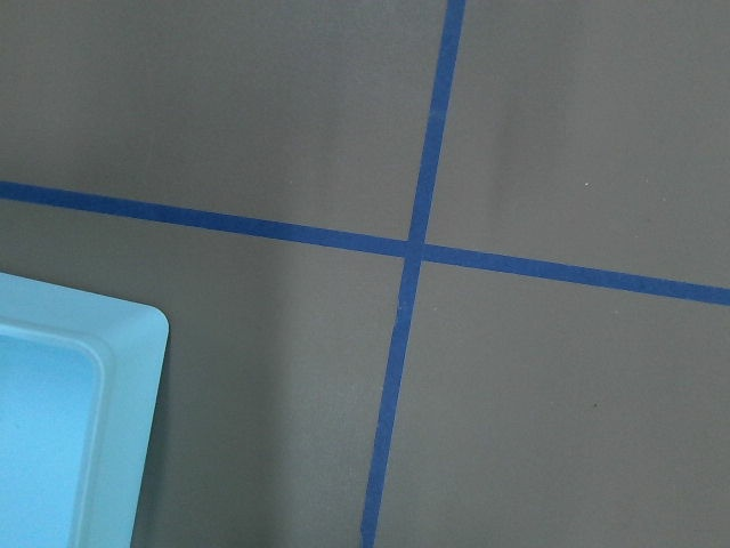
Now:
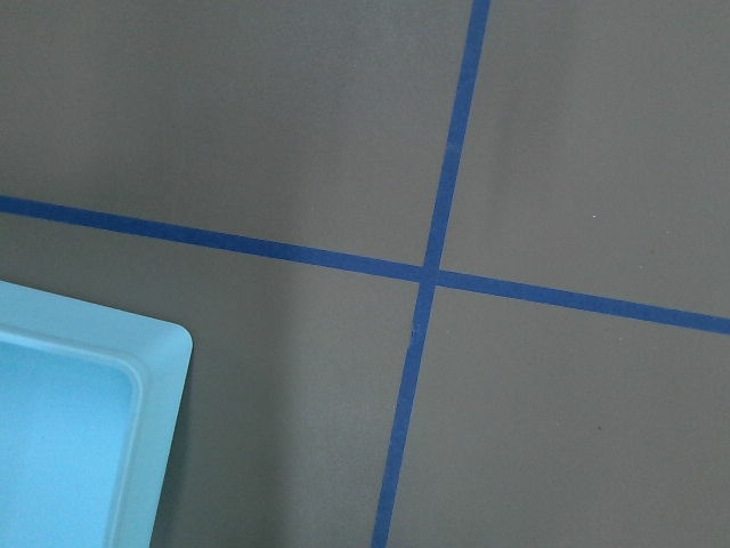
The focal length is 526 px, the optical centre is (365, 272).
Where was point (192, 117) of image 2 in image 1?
[161, 88]
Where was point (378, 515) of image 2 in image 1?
[367, 499]
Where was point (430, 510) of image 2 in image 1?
[421, 493]
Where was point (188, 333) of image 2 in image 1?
[164, 315]
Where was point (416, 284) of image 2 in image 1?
[401, 260]
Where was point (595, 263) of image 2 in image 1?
[589, 233]
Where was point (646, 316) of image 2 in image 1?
[642, 288]
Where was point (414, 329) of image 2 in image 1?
[400, 306]
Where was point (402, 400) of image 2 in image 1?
[389, 380]
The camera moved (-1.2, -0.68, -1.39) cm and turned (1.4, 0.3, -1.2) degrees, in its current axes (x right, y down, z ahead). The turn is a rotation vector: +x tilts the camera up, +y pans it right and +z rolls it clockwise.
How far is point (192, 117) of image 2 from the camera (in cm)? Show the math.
In image 1: (161, 88)
Lens distortion: small
Without the rotation = (161, 88) rotated by (-1.4, -0.3, 1.2) degrees = (163, 98)
Shift in x = 163 − 192 = -29 px
Pixels from centre = 163 − 365 = -202 px
Depth = (focal length × move right − pixels from centre × move ahead) / shift = (526 × (-1.2) − (-202) × (-1.39)) / (-29) = (-631.2 − 280.78) / (-29) = -911.98 / (-29) = 31.4 cm
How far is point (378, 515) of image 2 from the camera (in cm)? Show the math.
In image 1: (367, 499)
Lens distortion: small
Without the rotation = (367, 499) rotated by (-1.4, -0.3, 1.2) degrees = (359, 514)
Shift in x = 359 − 378 = -19 px
Pixels from centre = 359 − 365 = -6 px
Depth = (focal length × move right − pixels from centre × move ahead) / shift = (526 × (-1.2) − (-6) × (-1.39)) / (-19) = (-631.2 − 8.34) / (-19) = -639.54 / (-19) = 33.7 cm
